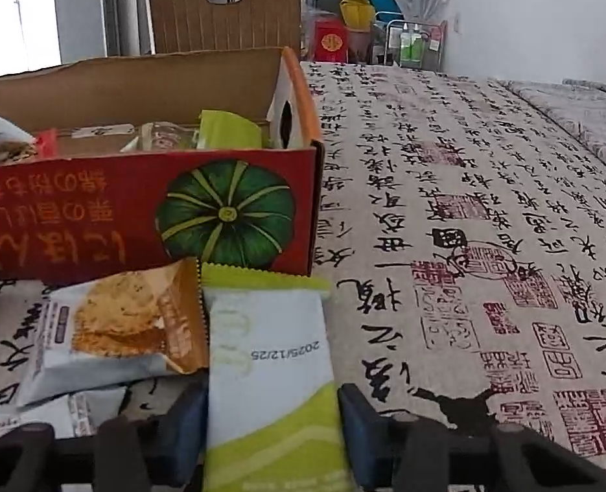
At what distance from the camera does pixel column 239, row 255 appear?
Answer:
It's 0.212 m away.
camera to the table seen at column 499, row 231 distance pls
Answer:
That's 0.283 m.
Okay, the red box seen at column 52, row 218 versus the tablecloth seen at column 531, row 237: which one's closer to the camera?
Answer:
The red box.
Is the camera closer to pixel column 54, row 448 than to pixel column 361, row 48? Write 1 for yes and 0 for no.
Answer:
1
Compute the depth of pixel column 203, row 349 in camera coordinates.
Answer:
Looks like 0.165 m.
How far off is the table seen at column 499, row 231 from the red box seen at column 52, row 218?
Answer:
0.249 m
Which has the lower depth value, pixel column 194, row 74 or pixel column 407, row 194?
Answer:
That's pixel column 407, row 194.
